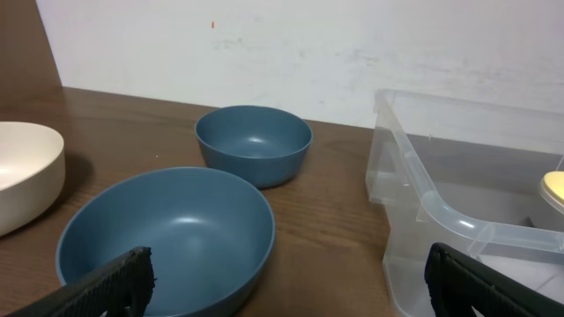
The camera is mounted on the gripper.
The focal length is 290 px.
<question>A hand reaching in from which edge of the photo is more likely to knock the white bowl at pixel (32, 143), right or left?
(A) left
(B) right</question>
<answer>(A) left</answer>
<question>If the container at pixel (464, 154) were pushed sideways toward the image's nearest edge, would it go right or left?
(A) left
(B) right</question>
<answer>(B) right</answer>
